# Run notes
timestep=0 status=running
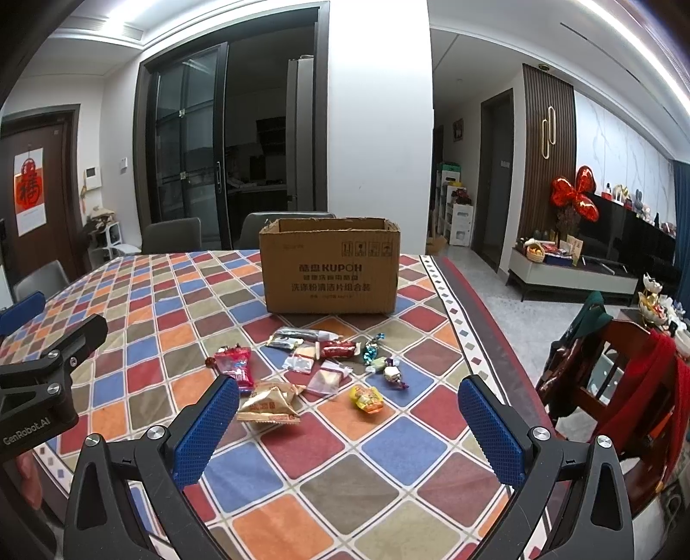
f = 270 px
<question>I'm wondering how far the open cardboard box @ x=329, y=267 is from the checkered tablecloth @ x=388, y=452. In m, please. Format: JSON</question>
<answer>{"value_m": 0.294}</answer>
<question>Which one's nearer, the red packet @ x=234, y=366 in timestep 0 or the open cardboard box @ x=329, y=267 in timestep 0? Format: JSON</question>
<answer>{"value": "red packet"}</answer>
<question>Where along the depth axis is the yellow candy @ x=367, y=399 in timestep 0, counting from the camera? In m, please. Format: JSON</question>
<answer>{"value_m": 0.284}</answer>
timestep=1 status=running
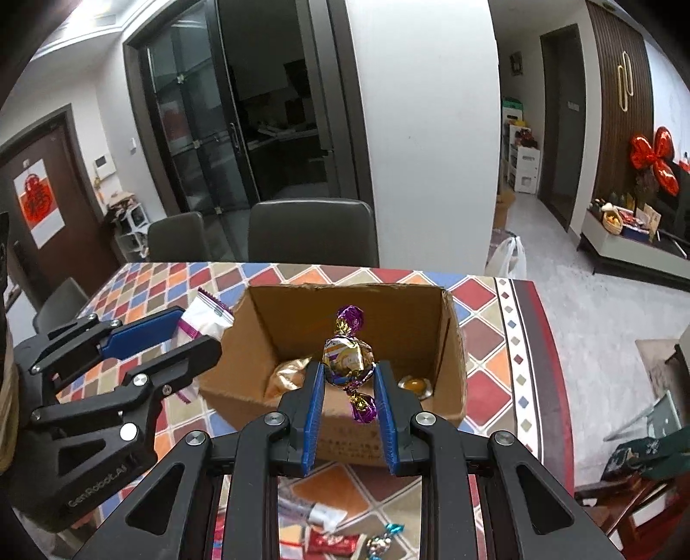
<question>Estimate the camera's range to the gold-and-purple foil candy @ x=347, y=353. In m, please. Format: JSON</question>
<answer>{"value_m": 0.116}</answer>
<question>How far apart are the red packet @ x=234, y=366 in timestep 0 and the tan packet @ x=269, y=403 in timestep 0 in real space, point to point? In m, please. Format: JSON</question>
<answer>{"value_m": 0.095}</answer>
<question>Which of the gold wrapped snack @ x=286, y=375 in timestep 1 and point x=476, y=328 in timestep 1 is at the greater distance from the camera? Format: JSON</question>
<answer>{"value": "point x=476, y=328 in timestep 1"}</answer>
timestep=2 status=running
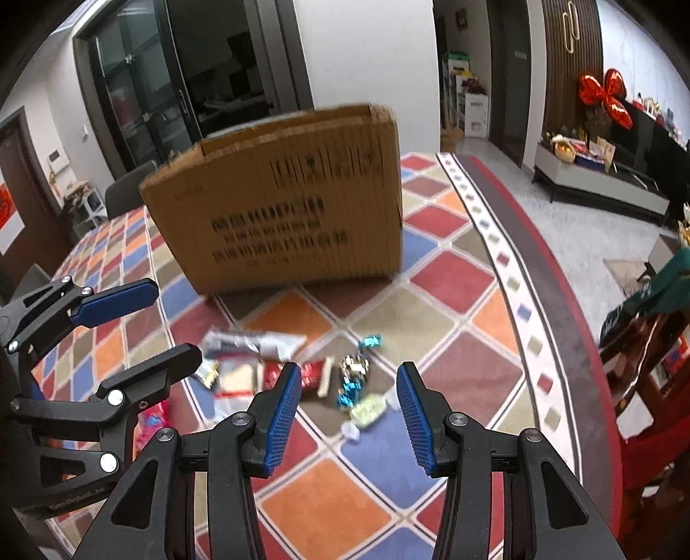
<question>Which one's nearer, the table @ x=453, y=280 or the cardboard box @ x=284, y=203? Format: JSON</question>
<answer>{"value": "cardboard box"}</answer>
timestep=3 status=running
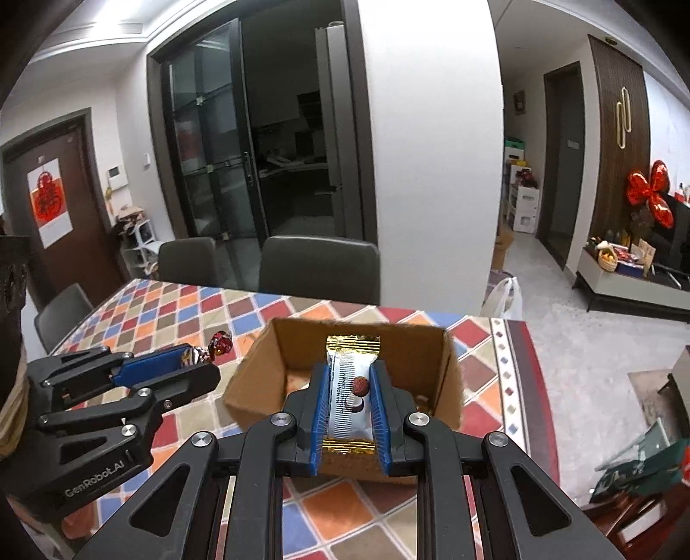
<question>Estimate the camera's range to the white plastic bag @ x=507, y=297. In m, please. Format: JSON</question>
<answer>{"value_m": 1.308}</answer>
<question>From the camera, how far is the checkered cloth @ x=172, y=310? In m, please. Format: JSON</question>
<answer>{"value_m": 0.662}</answer>
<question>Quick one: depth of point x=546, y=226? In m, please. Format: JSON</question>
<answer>{"value_m": 2.485}</answer>
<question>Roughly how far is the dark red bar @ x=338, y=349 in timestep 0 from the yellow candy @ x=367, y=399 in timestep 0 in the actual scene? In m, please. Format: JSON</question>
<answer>{"value_m": 0.100}</answer>
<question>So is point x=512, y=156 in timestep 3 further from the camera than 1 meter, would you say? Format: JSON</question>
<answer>{"value": true}</answer>
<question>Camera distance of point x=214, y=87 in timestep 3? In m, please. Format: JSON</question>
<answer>{"value_m": 1.097}</answer>
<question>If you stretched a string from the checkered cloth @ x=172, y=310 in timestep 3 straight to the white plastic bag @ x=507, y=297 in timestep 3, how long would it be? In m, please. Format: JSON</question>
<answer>{"value_m": 1.553}</answer>
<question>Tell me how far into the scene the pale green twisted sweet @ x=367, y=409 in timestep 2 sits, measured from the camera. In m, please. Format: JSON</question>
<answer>{"value_m": 0.175}</answer>
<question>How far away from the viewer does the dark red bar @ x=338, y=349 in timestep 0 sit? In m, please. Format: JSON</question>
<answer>{"value_m": 0.367}</answer>
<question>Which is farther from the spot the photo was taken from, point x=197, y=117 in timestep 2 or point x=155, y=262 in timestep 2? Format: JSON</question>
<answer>{"value": "point x=197, y=117 in timestep 2"}</answer>
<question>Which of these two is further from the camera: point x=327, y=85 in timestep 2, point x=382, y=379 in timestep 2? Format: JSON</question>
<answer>{"value": "point x=327, y=85 in timestep 2"}</answer>
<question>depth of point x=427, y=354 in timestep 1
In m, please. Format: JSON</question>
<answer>{"value_m": 0.323}</answer>
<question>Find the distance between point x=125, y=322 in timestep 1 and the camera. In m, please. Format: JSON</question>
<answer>{"value_m": 0.543}</answer>
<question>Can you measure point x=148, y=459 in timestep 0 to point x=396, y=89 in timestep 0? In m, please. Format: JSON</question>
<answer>{"value_m": 1.650}</answer>
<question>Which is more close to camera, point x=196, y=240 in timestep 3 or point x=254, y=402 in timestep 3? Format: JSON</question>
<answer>{"value": "point x=254, y=402 in timestep 3"}</answer>
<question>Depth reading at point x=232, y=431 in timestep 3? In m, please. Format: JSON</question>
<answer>{"value_m": 0.354}</answer>
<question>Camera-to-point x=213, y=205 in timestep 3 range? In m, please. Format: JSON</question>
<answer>{"value_m": 1.604}</answer>
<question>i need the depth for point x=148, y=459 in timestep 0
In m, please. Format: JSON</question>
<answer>{"value_m": 0.047}</answer>
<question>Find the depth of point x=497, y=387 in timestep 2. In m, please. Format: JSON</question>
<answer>{"value_m": 0.177}</answer>
